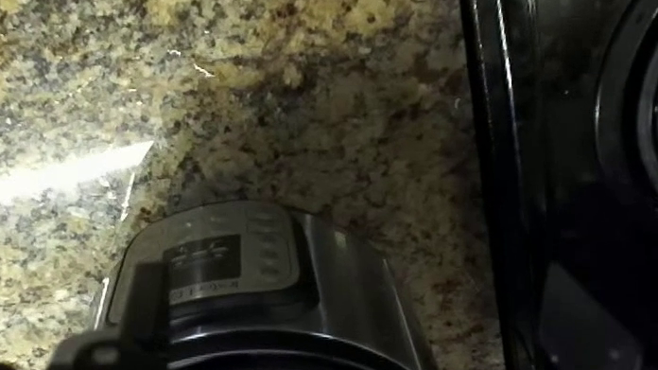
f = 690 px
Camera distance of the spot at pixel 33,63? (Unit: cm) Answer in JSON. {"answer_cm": 42.5}
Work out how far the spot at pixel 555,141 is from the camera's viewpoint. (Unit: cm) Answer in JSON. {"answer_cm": 45.7}
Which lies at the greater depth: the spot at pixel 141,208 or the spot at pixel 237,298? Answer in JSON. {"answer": "spot at pixel 141,208"}
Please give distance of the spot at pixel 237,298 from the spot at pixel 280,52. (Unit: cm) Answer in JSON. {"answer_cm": 18.4}
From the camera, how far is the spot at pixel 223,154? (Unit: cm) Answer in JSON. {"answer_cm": 46.8}
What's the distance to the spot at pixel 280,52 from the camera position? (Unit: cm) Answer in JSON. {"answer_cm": 44.6}
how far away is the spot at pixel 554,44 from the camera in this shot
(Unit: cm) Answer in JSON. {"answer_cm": 43.2}
